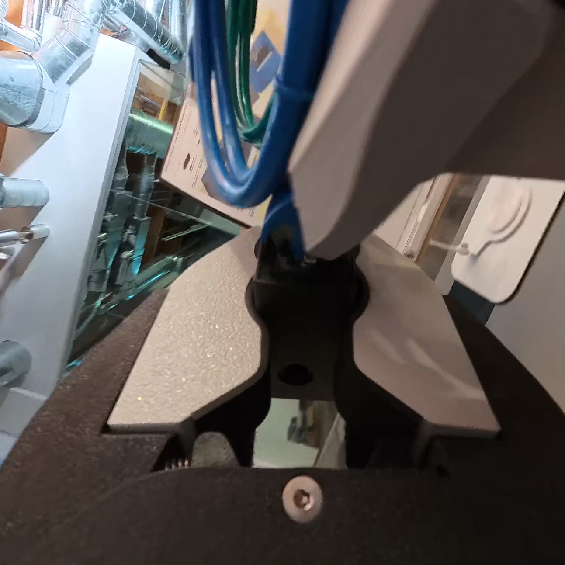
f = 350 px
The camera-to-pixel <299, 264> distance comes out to 87 millimeters.
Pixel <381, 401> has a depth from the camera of 68 millimeters.
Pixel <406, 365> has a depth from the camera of 74 millimeters.
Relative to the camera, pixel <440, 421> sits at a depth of 64 millimeters.
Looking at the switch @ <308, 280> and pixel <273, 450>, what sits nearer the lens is the switch @ <308, 280>.
